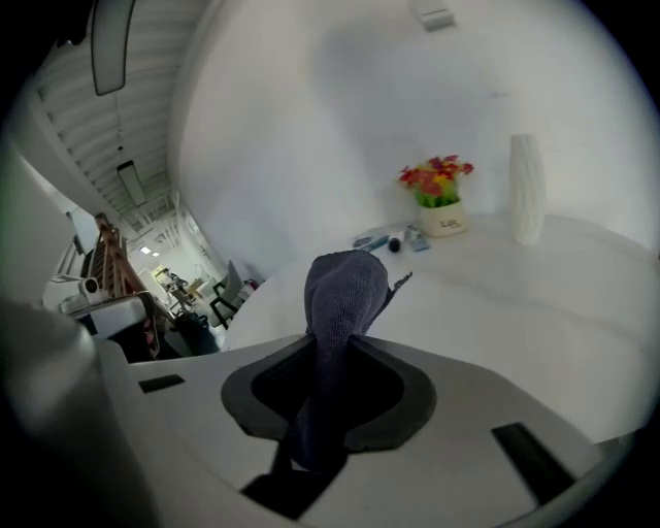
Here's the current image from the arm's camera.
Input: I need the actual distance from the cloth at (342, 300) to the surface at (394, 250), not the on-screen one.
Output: 319 mm.
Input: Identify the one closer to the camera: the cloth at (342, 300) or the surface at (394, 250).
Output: The cloth at (342, 300).
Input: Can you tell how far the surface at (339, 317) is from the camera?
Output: 96 mm.
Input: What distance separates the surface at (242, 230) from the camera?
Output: 1150 mm.
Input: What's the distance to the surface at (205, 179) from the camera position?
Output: 1030 mm.
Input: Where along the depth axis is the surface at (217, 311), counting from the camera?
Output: 1137 mm.
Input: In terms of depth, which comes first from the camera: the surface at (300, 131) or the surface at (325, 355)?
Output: The surface at (325, 355).
